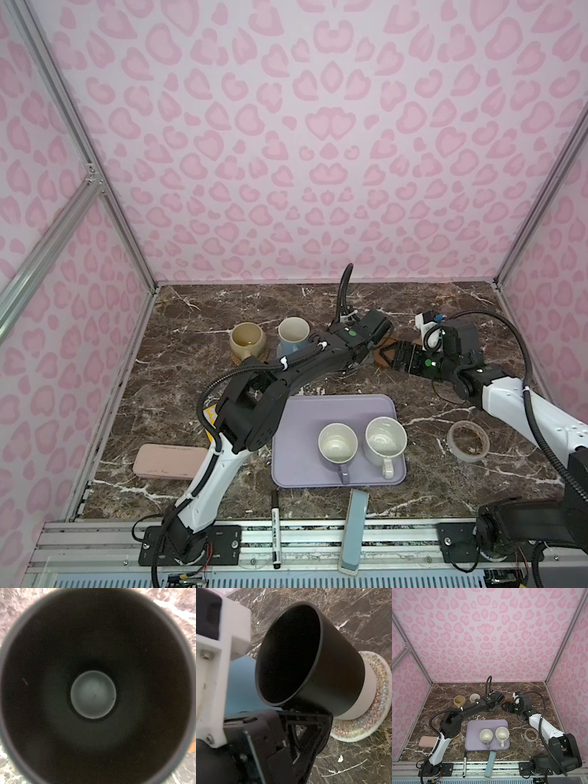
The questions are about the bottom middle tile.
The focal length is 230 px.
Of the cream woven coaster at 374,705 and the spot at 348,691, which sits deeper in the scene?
cream woven coaster at 374,705
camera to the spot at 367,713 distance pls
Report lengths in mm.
245
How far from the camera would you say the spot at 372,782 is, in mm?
223
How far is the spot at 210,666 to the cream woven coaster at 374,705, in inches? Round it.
6
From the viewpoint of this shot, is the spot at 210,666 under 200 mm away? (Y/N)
Y
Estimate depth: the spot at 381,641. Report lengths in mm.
270
